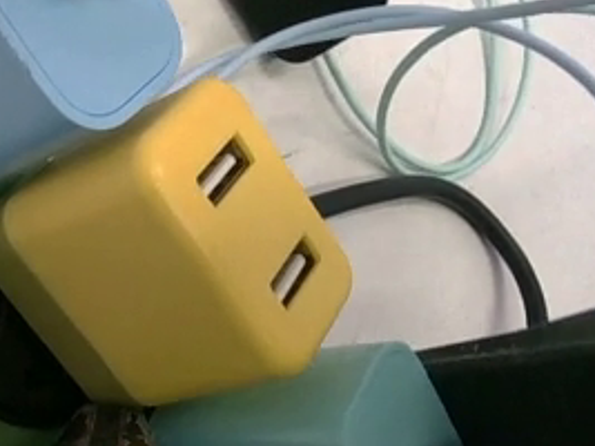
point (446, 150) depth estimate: 30.2 cm
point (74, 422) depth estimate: 13.0 cm
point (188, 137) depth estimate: 11.1 cm
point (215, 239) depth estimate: 11.1 cm
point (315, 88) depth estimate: 25.6 cm
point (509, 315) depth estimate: 31.3 cm
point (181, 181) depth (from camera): 10.9 cm
